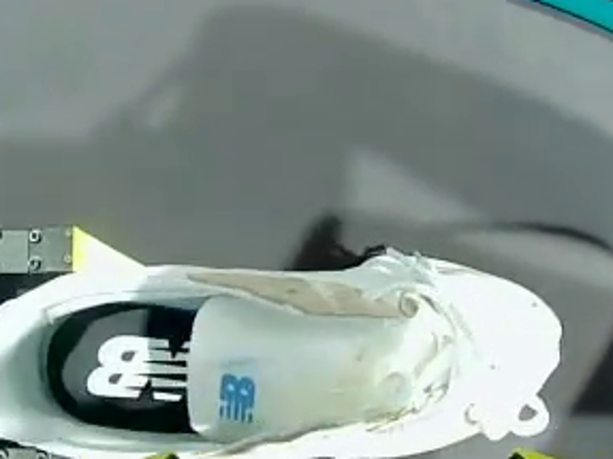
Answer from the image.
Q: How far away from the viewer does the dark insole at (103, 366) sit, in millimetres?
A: Its depth is about 186 millimetres.
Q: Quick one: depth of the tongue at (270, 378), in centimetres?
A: 15.9 centimetres or so.
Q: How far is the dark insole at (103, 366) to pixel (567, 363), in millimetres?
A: Straight line: 303 millimetres.
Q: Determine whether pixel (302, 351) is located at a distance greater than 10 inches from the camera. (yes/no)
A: No
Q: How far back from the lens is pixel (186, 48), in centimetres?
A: It's roughly 25.8 centimetres from the lens.
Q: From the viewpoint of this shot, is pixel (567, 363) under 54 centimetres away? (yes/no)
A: Yes
